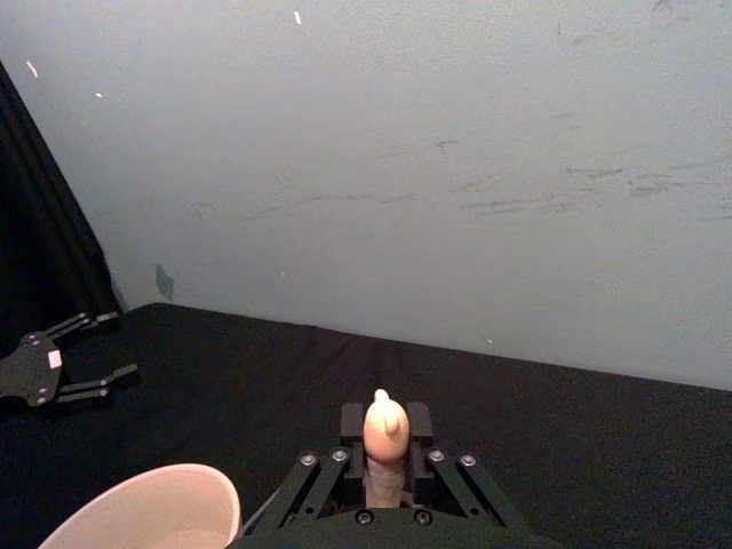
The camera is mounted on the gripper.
[request] How much more distant from the viewpoint is the spot at pixel (723, 257) than the spot at pixel (444, 526)? In centimetres, please. No need to be exact. Return JSON.
[reply] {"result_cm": 22}
[request] Tell me if the spot at pixel (488, 113) is beyond 28 centimetres from the camera. Return JSON.
[reply] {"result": true}
[request] hey which is further back, the spot at pixel (312, 217) or the spot at pixel (459, 468)
Return JSON.
[reply] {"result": "spot at pixel (312, 217)"}
[request] Distance of the spot at pixel (339, 184) from the lens? In centimetres, please. No need to be exact. Return JSON.
[reply] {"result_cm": 49}
[request] depth of the spot at pixel (483, 267)
In centimetres, please. No need to be exact. Return JSON.
[reply] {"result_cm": 44}
[request] Not the pixel distance, the real one: how far is the spot at pixel (444, 526) from the spot at pixel (312, 217)? In centimetres, please. No need to be exact. Return JSON.
[reply] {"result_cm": 46}
[request] If I drew a straight line from the spot at pixel (488, 113) to the spot at pixel (339, 184), how long would it be? In centimetres, please. No need to be exact. Return JSON.
[reply] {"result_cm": 18}
